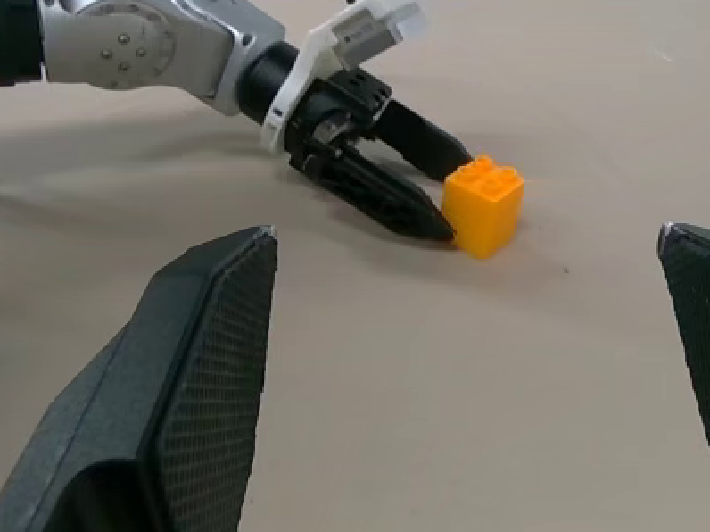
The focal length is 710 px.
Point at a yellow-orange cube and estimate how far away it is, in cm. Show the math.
Position in the image: (484, 191)
Edge pixels: (470, 252), (491, 160)
Span in pixels = √((491 - 470)² + (252 - 160)²) = 94 px
Physical span ≈ 4.9 cm
Depth = focal length × physical span / span in pixels = 710 × 4.9 / 94 = 37.0 cm
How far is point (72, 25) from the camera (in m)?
0.34
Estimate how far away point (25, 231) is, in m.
0.34
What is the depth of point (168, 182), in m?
0.38
